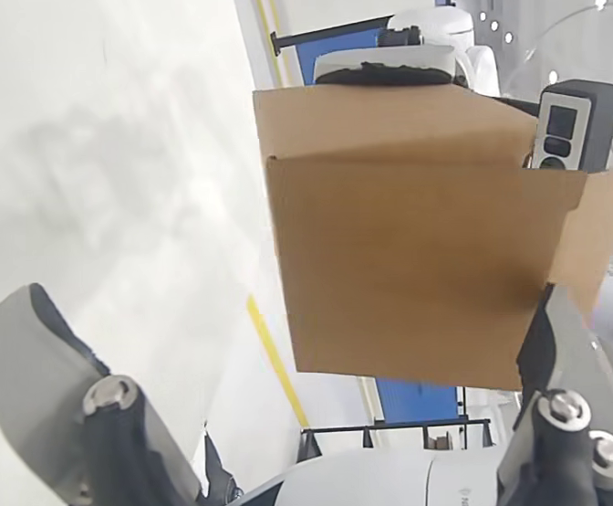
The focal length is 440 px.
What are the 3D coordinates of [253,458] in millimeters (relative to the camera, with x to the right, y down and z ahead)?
(-232, 882, 1854)

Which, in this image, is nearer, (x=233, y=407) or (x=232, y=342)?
(x=232, y=342)

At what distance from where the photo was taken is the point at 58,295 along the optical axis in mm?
258

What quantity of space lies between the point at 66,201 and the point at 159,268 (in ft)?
0.336

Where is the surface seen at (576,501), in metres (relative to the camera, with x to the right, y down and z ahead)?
(0.043, 0.040, 0.063)

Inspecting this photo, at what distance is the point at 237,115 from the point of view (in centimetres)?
57.8

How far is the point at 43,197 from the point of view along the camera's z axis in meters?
0.255

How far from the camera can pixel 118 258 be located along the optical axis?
0.313 metres

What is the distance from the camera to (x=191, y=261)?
41.7cm

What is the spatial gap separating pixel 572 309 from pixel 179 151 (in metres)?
0.375

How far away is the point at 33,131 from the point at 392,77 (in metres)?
0.200

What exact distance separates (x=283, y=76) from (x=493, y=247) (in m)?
3.128

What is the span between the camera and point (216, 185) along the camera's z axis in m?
0.486

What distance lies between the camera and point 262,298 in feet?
7.288

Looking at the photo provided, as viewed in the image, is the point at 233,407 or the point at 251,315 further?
the point at 251,315

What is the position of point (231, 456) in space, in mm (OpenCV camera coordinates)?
(-293, 784, 1670)

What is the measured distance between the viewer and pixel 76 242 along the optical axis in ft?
0.908

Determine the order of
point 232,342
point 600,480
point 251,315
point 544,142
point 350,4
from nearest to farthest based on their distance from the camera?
point 600,480, point 544,142, point 232,342, point 251,315, point 350,4

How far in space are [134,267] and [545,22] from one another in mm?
7348

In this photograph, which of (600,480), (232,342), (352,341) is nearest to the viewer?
(600,480)

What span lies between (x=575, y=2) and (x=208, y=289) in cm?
688.1

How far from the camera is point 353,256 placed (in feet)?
0.415

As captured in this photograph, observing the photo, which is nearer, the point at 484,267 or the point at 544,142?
the point at 484,267
